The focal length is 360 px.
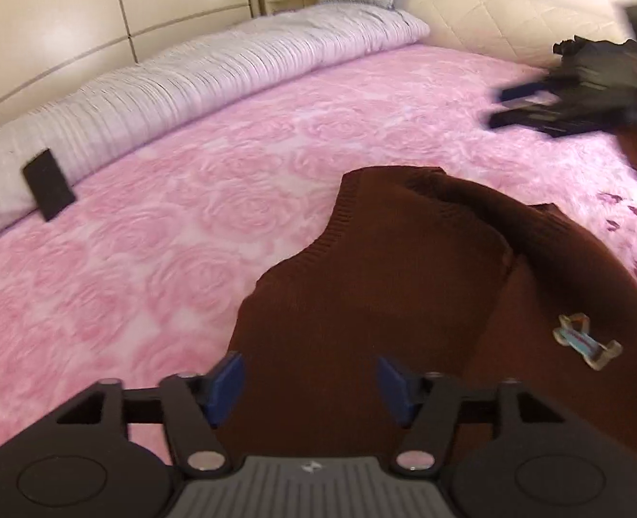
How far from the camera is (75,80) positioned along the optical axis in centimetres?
141.6

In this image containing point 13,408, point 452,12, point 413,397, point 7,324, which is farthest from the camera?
point 452,12

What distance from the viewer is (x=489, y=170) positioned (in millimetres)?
431

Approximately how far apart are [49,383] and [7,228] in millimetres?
470

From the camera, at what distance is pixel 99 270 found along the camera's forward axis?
362 mm

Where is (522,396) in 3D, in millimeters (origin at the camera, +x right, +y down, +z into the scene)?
(55, 36, 83)

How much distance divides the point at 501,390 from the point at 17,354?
414mm

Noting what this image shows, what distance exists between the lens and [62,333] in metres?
0.293

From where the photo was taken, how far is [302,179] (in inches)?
17.71

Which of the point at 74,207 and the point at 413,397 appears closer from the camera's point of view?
the point at 413,397

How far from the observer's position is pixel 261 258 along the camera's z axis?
346 millimetres

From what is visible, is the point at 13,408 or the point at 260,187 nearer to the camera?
the point at 13,408

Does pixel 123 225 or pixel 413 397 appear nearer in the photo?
pixel 413 397

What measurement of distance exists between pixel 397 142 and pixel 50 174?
57.8cm

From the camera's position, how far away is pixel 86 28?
1.312 m

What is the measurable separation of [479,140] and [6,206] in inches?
32.19

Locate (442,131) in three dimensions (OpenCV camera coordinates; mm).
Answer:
(192, -201, 530)

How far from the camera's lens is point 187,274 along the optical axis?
0.339m

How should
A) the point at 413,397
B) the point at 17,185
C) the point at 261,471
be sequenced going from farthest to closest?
the point at 17,185
the point at 413,397
the point at 261,471

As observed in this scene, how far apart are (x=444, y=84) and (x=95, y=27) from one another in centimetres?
173.8

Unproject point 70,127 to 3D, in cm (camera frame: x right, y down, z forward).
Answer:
(-47.5, -26.4, 55.9)

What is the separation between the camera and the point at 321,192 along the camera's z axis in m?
0.422

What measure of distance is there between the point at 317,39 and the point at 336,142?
51.5cm
